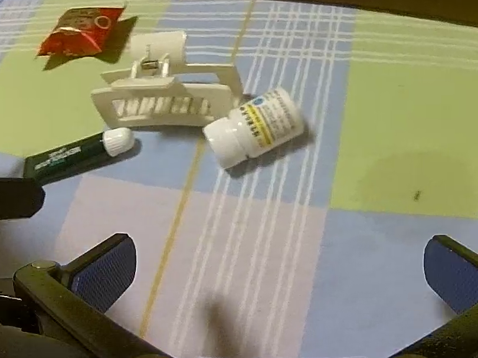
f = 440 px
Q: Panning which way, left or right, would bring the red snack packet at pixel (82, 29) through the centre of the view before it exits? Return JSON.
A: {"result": "left"}
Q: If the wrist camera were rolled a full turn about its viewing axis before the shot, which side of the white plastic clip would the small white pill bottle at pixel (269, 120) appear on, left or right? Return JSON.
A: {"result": "right"}
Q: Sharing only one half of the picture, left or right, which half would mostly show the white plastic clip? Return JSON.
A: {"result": "left"}
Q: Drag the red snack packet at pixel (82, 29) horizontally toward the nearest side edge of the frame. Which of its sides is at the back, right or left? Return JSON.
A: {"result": "right"}
